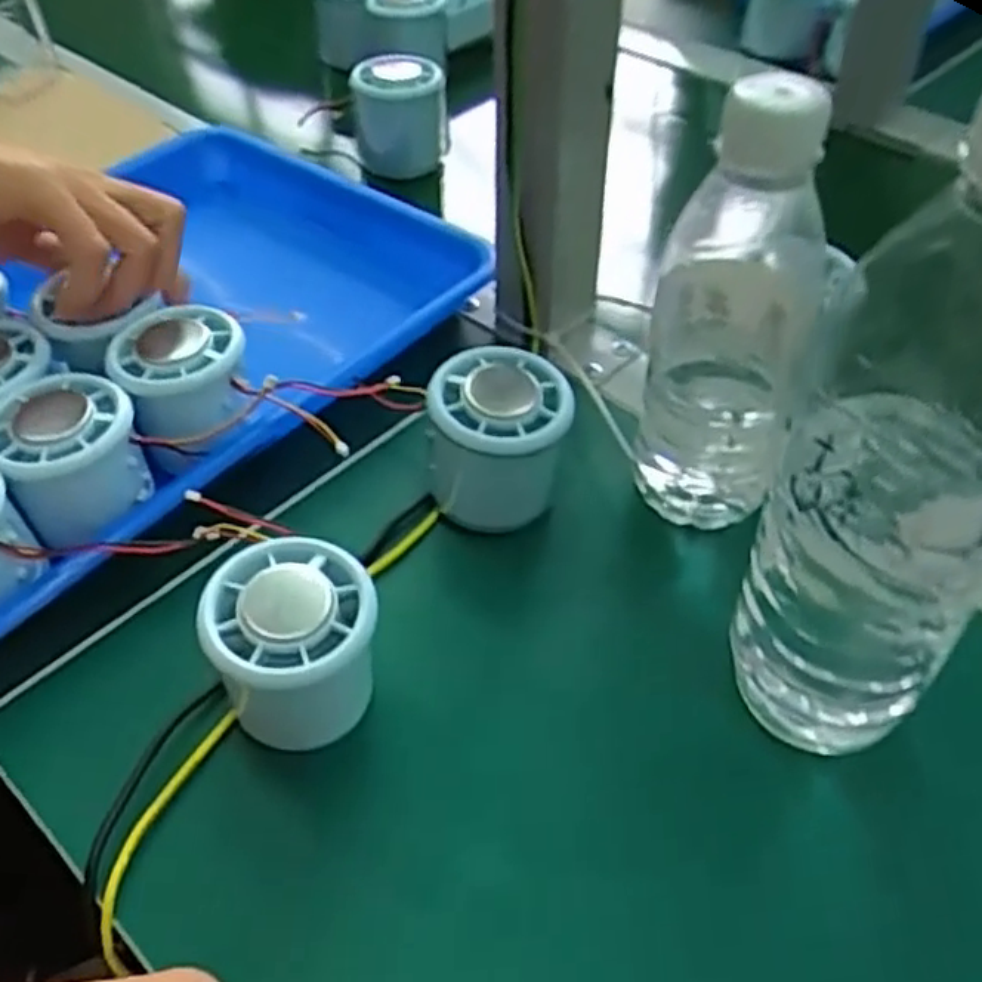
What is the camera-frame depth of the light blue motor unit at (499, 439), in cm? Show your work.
Edges: (499, 345), (499, 533)
Physical size parallel to the image plane ≈ 7.7 cm
Apparent size = 533 − 345 = 188 px
Focal length ≈ 950 px
Distance = focal length × physical size ÷ apparent size = 950 × 7.7 ÷ 188 = 38.9 cm
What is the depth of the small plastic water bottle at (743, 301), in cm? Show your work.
Edges: (786, 71), (694, 528)
Physical size parallel to the image plane ≈ 17.6 cm
Apparent size = √((786 − 694)² + (528 − 71)²) = 466 px
Distance = focal length × physical size ÷ apparent size = 950 × 17.6 ÷ 466 = 35.9 cm
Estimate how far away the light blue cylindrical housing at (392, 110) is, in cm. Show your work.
Edges: (398, 53), (398, 181)
Physical size parallel to the image plane ≈ 8.0 cm
Apparent size = 181 − 53 = 128 px
Distance = focal length × physical size ÷ apparent size = 950 × 8.0 ÷ 128 = 59.4 cm
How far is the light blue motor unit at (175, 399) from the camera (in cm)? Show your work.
Edges: (140, 319), (212, 450)
Physical size parallel to the image plane ≈ 6.4 cm
Apparent size = √((212 − 140)² + (450 − 319)²) = 149 px
Distance = focal length × physical size ÷ apparent size = 950 × 6.4 ÷ 149 = 40.8 cm
